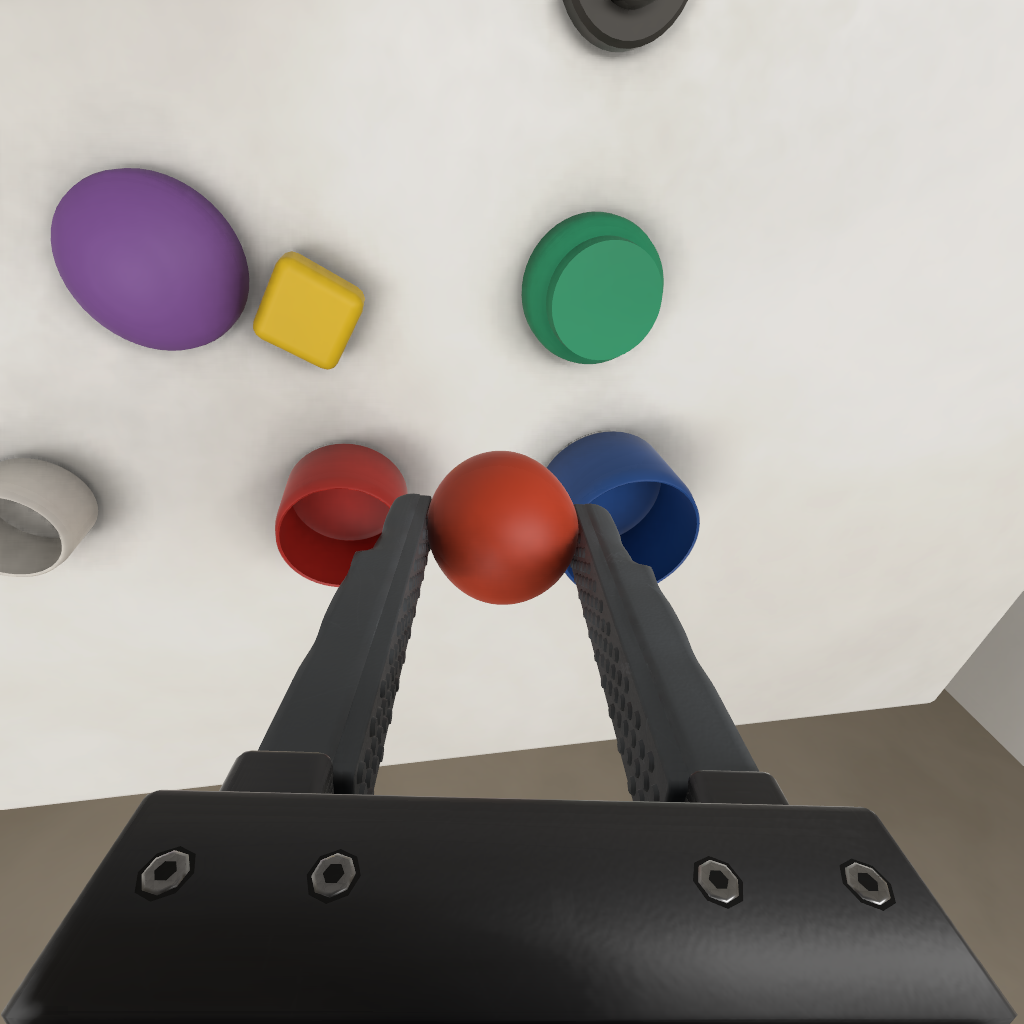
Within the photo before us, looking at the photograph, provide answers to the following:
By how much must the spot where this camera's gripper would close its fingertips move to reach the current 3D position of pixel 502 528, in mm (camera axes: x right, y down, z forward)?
(1, 1, -32)

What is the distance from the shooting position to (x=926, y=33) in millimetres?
340

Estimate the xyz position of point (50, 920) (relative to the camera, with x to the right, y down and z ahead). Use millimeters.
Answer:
(-1143, 1012, 1331)

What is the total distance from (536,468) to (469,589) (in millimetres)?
38

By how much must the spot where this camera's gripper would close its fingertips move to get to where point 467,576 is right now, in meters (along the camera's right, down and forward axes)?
(-0.008, 0.014, -0.025)

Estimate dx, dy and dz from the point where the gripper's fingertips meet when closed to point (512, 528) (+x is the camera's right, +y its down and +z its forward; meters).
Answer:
(0.004, 0.001, -0.032)

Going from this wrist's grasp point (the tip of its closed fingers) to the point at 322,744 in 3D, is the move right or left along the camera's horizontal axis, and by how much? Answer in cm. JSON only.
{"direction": "left", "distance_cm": 2.3}

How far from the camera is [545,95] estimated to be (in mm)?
323

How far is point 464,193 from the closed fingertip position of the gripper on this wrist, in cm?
27.2

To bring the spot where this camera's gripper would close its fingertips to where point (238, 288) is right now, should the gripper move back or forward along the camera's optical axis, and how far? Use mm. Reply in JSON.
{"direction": "forward", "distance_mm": 163}

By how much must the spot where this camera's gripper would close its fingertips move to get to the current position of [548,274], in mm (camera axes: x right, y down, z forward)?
(27, -160, 185)

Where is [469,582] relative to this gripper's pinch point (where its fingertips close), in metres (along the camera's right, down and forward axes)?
(-0.008, 0.015, -0.024)

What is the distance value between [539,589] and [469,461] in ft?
0.13

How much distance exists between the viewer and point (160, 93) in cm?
29.2

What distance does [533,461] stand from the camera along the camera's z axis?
148mm

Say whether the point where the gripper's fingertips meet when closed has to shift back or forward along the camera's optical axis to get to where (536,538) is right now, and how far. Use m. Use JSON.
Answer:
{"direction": "back", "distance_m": 0.030}

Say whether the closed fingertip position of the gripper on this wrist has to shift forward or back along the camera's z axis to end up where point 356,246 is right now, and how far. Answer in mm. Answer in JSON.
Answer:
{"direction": "forward", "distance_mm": 180}

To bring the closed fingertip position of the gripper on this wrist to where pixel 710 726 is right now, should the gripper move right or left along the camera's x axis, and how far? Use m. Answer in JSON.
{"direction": "right", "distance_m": 0.035}

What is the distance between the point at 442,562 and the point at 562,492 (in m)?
0.04

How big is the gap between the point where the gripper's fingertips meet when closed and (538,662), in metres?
0.47
